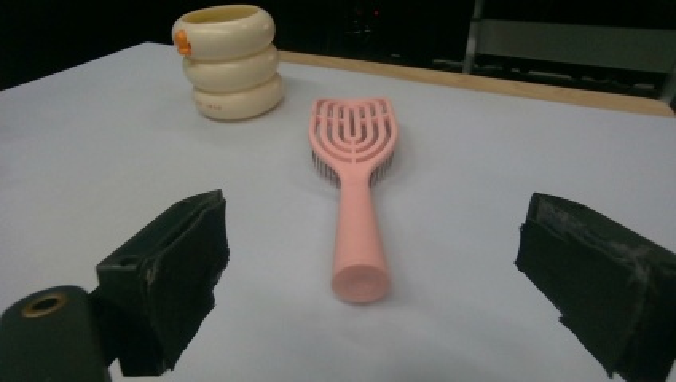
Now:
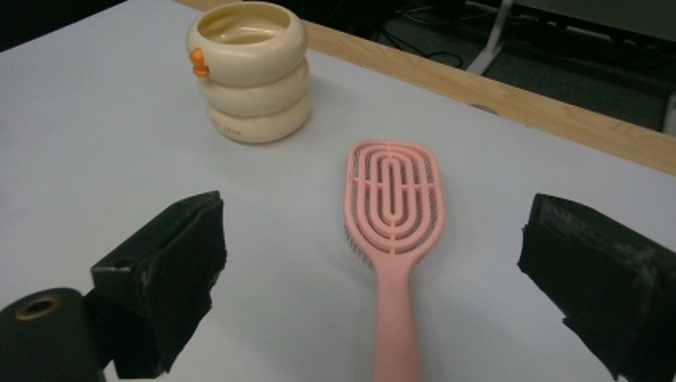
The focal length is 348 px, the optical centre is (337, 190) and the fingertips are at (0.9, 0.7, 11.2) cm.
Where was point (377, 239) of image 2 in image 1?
[340, 154]
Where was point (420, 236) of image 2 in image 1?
[377, 147]
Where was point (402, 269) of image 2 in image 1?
[363, 171]
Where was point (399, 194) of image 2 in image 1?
[358, 125]
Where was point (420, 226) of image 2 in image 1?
[377, 141]
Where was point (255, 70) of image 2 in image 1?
[229, 45]
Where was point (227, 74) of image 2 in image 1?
[206, 49]
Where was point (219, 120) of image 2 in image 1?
[201, 99]
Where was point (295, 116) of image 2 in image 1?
[269, 96]
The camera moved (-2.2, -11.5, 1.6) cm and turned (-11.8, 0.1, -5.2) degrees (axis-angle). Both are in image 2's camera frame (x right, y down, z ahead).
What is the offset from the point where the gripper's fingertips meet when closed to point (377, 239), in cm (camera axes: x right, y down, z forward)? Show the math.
Match in image 1: (340, 154)
Lens distortion: small
Corrected for the turn = (340, 154) rotated by (11.8, -0.1, 5.2) degrees = (346, 79)
Parallax in y = 79 - 239 = -160 px
Pixels from centre = 79 - 190 = -111 px
Depth = (focal length * move down - pixels from centre * move ahead) / parallax = (348 * (-11.5) - (-111) * 1.6) / (-160) = (-4002 - (-177.6)) / (-160) = -3824.4 / (-160) = 23.9 cm
Right of the camera = (x - centre x) * depth / focal length = (377 - 337) * 23.9 / 348 = 2.7 cm
Down from the camera = (y - centre y) * depth / focal length = (239 - 190) * 23.9 / 348 = 3.4 cm
Offset = (right, down, depth) - fingertips = (2.7, 3.4, 23.9) - (0.9, 0.7, 11.2) = (1.8, 2.7, 12.7) cm
If I closed now, would that point be between the fingertips? no
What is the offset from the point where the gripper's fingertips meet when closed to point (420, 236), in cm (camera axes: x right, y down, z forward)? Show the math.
Match in image 1: (377, 147)
Lens distortion: small
Corrected for the turn = (377, 147) rotated by (11.8, -0.1, 5.2) degrees = (386, 75)
Parallax in y = 75 - 236 = -161 px
Pixels from centre = 75 - 190 = -115 px
Depth = (focal length * move down - pixels from centre * move ahead) / parallax = (348 * (-11.5) - (-115) * 1.6) / (-161) = (-4002 - (-184)) / (-161) = -3818 / (-161) = 23.7 cm
Right of the camera = (x - centre x) * depth / focal length = (420 - 337) * 23.7 / 348 = 5.7 cm
Down from the camera = (y - centre y) * depth / focal length = (236 - 190) * 23.7 / 348 = 3.1 cm
Offset = (right, down, depth) - fingertips = (5.7, 3.1, 23.7) - (0.9, 0.7, 11.2) = (4.8, 2.4, 12.5) cm
If I closed now, would that point be between the fingertips? no
